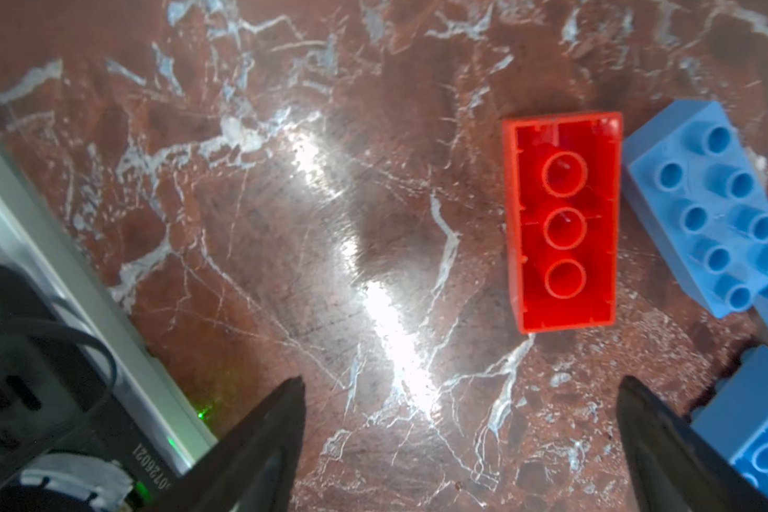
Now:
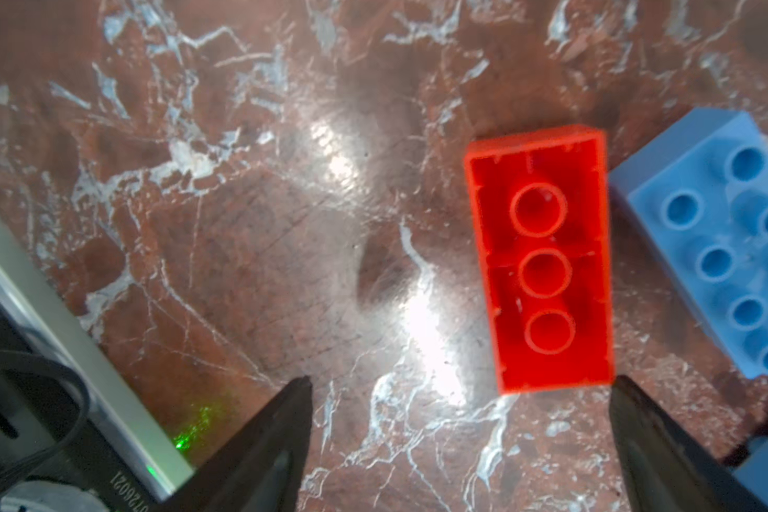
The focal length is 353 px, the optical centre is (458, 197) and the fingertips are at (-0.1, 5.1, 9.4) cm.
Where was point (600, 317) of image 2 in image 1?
[607, 267]
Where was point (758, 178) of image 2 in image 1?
[727, 151]
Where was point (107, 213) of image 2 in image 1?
[151, 184]
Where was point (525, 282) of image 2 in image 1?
[548, 235]
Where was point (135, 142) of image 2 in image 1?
[187, 118]
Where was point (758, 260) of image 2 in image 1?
[726, 218]
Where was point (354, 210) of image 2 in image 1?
[390, 183]
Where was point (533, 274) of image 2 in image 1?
[555, 229]
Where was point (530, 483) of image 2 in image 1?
[535, 432]
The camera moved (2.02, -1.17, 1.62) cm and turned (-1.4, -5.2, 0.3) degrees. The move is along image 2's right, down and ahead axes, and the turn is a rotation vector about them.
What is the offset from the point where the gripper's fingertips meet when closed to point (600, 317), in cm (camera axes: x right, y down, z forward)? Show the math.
Match in image 1: (607, 267)
Lens distortion: small
With the camera's turn undone = (607, 267) rotated by (1.4, 5.2, -0.3) degrees = (646, 260)
Parallax in y = 260 − 317 = -57 px
Pixels from centre = 260 − 197 = 63 px
Depth = (focal length × move down − pixels from centre × move ahead) ÷ parallax = (353 × (-1.17) − 63 × 1.62) ÷ (-57) = (-413.01 − 102.06) ÷ (-57) = -515.07 ÷ (-57) = 9.0 cm
Right of the camera ≈ 3.6 cm
Down from the camera ≈ 2.9 cm
Offset = (right, down, depth) − fingertips = (3.6, 2.9, 9.0) − (-0.1, 5.1, 9.4) = (3.7, -2.2, -0.4) cm
Between the fingers? no
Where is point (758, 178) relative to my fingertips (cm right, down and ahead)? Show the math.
Match in image 1: (727, 151)
Lens distortion: small
With the camera's turn undone = (727, 151) rotated by (1.4, 5.2, -0.3) degrees = (782, 137)
Parallax in y = 137 − 178 = -41 px
Pixels from centre = 137 − 197 = -60 px
Depth = (focal length × move down − pixels from centre × move ahead) ÷ parallax = (353 × (-1.17) − (-60) × 1.62) ÷ (-41) = (-413.01 − (-97.2)) ÷ (-41) = -315.81 ÷ (-41) = 7.7 cm
Right of the camera = (x − centre x) × depth ÷ focal length = (758 − 458) × 7.7 ÷ 353 = 6.5 cm
Down from the camera = (y − centre y) × depth ÷ focal length = (178 − 197) × 7.7 ÷ 353 = -0.4 cm
Offset = (right, down, depth) − fingertips = (6.5, -0.4, 7.7) − (-0.1, 5.1, 9.4) = (6.6, -5.5, -1.7) cm
Between the fingers? no
